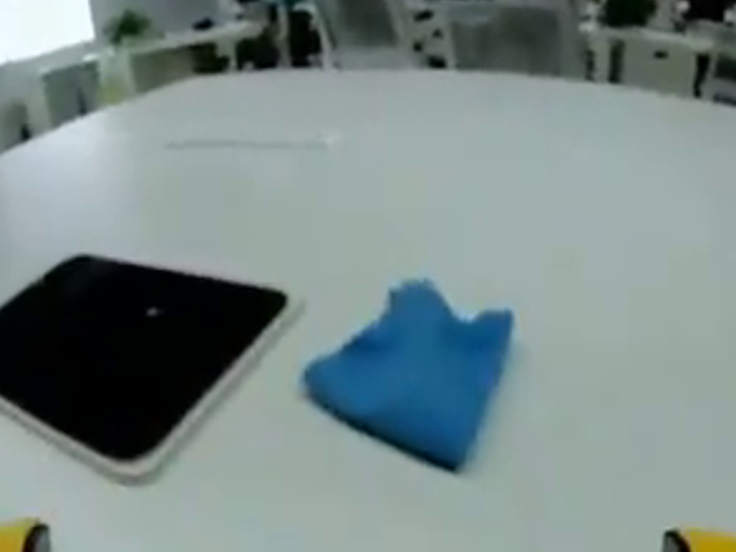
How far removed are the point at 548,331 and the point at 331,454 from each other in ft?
0.490

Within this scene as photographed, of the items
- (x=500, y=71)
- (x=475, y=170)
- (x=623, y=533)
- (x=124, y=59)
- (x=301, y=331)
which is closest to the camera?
(x=623, y=533)

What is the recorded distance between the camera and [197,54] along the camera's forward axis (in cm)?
424.3

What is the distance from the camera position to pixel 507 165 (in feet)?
1.814

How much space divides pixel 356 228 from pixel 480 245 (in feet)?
0.335

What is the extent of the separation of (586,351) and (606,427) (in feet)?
0.191

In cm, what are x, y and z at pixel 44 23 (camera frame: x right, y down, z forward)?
(-323.5, -262.6, 424.4)

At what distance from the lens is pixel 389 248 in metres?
0.400

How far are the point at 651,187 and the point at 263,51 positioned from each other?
4.416 metres

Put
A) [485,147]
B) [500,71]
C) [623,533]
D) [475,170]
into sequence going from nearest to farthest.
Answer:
[623,533]
[475,170]
[485,147]
[500,71]

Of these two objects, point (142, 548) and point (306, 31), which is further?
point (306, 31)

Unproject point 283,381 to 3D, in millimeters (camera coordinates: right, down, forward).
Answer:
(-45, 56, 277)

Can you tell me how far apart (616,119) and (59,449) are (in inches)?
32.12

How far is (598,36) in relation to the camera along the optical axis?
8.206 feet

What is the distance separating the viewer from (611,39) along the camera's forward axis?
2429 millimetres

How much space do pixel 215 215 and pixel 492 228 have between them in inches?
9.76

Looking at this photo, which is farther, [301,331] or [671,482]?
[301,331]

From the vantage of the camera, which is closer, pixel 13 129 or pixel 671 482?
pixel 671 482

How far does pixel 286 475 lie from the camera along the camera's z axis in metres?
0.222

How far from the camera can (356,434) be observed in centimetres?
24.2

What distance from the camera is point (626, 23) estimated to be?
2.699 m

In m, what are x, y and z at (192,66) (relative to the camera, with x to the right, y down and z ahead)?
(-1.496, -1.841, 4.210)

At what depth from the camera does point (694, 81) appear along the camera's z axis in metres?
2.308
